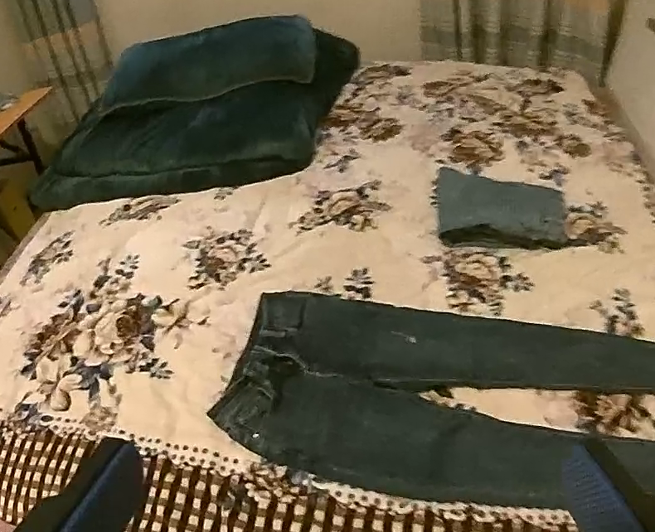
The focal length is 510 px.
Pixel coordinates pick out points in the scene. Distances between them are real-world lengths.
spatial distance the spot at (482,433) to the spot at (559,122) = 102.1 centimetres
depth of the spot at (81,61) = 194.1 centimetres
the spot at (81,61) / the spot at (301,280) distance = 170.2 centimetres
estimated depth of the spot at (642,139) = 130.2 centimetres
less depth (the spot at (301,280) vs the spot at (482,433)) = the spot at (482,433)
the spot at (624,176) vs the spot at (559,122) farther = the spot at (559,122)
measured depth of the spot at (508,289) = 91.1 centimetres
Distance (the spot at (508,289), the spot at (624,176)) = 55.5 centimetres
